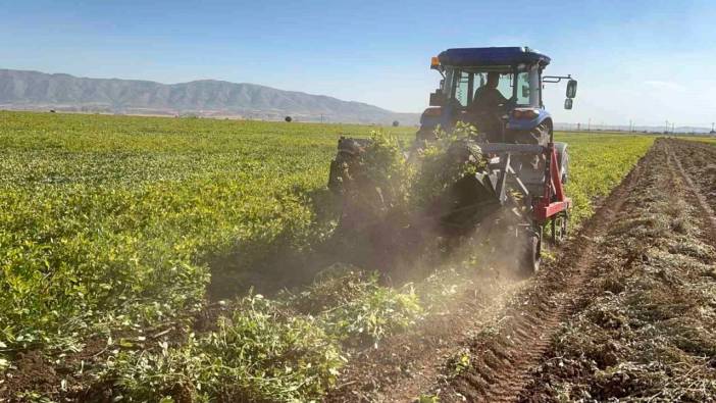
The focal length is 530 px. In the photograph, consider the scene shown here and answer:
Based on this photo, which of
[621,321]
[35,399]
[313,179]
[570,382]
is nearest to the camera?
[35,399]

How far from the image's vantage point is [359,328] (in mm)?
4770

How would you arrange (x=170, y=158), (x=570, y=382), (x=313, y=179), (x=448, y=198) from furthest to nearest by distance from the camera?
(x=170, y=158), (x=313, y=179), (x=448, y=198), (x=570, y=382)

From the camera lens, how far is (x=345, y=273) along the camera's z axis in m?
6.02

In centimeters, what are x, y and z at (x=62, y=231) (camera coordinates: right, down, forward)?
(-401, 40, 721)

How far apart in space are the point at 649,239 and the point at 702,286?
293cm

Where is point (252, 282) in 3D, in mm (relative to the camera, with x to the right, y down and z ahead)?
(-1245, 950, 6270)

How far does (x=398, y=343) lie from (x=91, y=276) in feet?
10.2

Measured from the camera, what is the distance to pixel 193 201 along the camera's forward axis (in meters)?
10.1

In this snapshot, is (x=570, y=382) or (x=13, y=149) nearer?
(x=570, y=382)

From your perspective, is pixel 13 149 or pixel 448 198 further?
pixel 13 149

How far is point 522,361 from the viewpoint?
4.79 m

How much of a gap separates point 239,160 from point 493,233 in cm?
1579

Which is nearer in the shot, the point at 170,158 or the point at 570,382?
the point at 570,382

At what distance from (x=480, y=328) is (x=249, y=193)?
25.3 feet

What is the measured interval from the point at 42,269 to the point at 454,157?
15.8 ft

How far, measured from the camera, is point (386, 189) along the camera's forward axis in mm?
6598

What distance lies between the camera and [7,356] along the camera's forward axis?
3965 mm

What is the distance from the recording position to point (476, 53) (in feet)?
30.0

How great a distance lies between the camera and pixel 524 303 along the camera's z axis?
6.37 metres

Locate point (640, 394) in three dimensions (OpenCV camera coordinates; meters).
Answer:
(2.16, 1.47, 4.07)

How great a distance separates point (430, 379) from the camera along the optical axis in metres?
4.24

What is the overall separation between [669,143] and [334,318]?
243 ft
